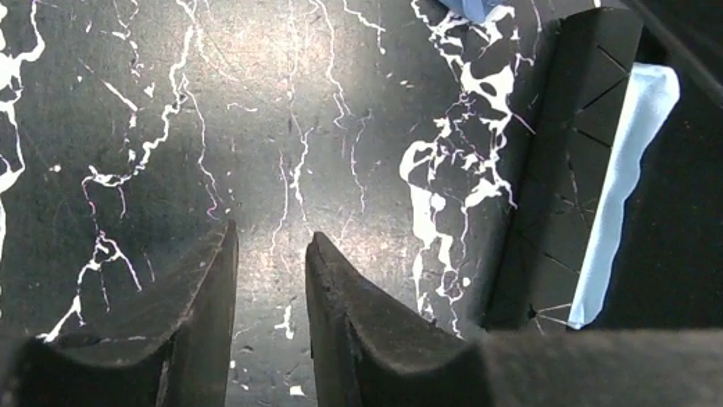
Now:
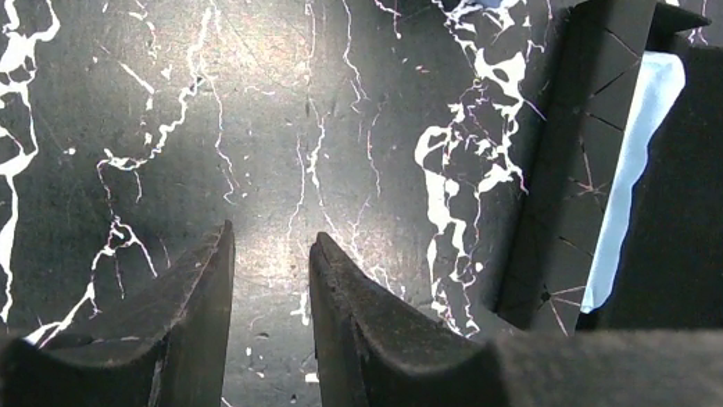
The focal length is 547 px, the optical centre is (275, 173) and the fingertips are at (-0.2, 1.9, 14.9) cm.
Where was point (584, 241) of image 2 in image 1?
[571, 258]
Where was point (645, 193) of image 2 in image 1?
[639, 208]
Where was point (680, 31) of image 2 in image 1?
[674, 42]
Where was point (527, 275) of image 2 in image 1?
[514, 291]
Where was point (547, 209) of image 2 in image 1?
[534, 225]
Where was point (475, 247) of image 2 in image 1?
[462, 262]
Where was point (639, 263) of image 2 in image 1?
[631, 279]
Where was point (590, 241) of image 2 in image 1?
[576, 258]
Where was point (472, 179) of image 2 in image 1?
[459, 194]
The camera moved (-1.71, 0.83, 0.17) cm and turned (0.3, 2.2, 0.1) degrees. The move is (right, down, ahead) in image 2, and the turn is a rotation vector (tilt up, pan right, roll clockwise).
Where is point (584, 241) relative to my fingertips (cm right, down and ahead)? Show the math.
Same point in image 1: (571, 258)
Lens distortion: small
With the camera's turn undone = (571, 258) rotated by (-0.3, -2.2, -0.1) degrees = (545, 259)
Parallax in x = 545 - 584 = -39 px
Pixels from centre = 545 - 275 = 270 px
Depth = (focal length · move right - pixels from centre · move ahead) / parallax = (547 · (-1.71) - 270 · 0.17) / (-39) = (-935.37 - 45.9) / (-39) = -981.27 / (-39) = 25.2 cm
Right of the camera ≈ 14.4 cm
Down from the camera ≈ 3.2 cm
Offset = (right, down, depth) - fingertips = (14.4, 3.2, 25.2) - (-0.2, 1.9, 14.9) = (14.6, 1.3, 10.3) cm
Between the fingers? no
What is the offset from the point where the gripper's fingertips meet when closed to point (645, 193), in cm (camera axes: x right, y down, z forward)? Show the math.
Same point in image 1: (639, 208)
Lens distortion: small
With the camera's turn undone = (639, 208) rotated by (-0.3, -2.2, -0.1) degrees = (610, 209)
Parallax in x = 610 - 645 = -35 px
Pixels from centre = 610 - 275 = 335 px
Depth = (focal length · move right - pixels from centre · move ahead) / parallax = (547 · (-1.71) - 335 · 0.17) / (-35) = (-935.37 - 56.95) / (-35) = -992.32 / (-35) = 28.4 cm
Right of the camera ≈ 19.5 cm
Down from the camera ≈ 1.1 cm
Offset = (right, down, depth) - fingertips = (19.5, 1.1, 28.4) - (-0.2, 1.9, 14.9) = (19.7, -0.8, 13.5) cm
Between the fingers? no
